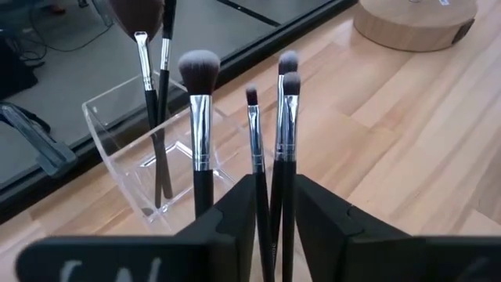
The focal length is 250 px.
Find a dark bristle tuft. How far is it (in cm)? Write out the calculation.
Position in the image: (291, 77)
Opposite edges: (291, 72), (291, 95)
Size in pixels = 95 - 72 = 23 px
Real size ≈ 1.1 cm
Distance from the camera = focal length * real size / size in pixels = 250 * 1.1 / 23 = 12.0 cm
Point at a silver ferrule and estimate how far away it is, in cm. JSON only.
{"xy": [142, 35], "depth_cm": 17.2}
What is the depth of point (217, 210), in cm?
7.3
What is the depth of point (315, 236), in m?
0.078
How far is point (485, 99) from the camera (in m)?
0.260
